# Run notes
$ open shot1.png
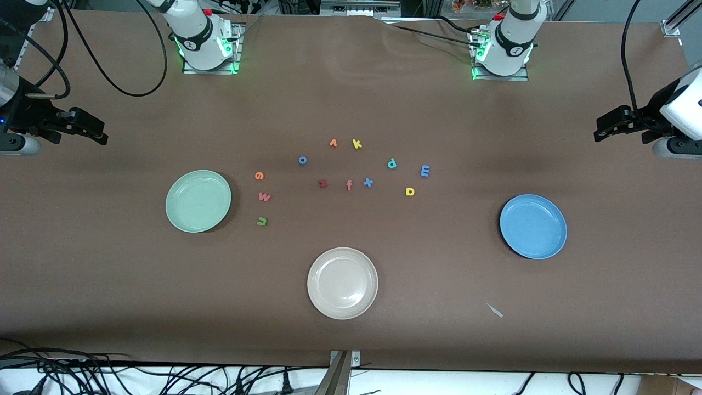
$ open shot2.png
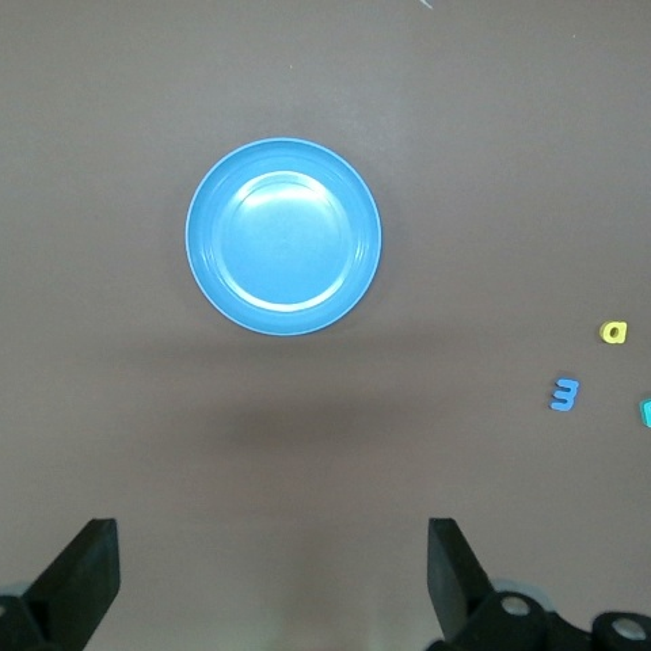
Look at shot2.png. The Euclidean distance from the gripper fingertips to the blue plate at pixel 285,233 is 41.7 cm.
